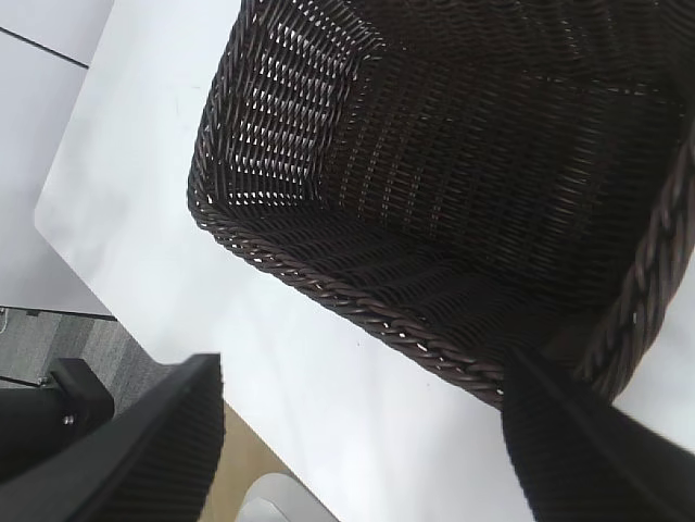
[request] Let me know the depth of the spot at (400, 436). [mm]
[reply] ~349 millimetres.
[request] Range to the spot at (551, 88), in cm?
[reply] ~33.5 centimetres.
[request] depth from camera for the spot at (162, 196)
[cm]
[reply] ~58.6 centimetres.
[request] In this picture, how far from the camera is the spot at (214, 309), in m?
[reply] ~0.492 metres.
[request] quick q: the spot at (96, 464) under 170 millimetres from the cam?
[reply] Yep.
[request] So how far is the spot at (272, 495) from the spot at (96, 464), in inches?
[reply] ~14.5 inches.
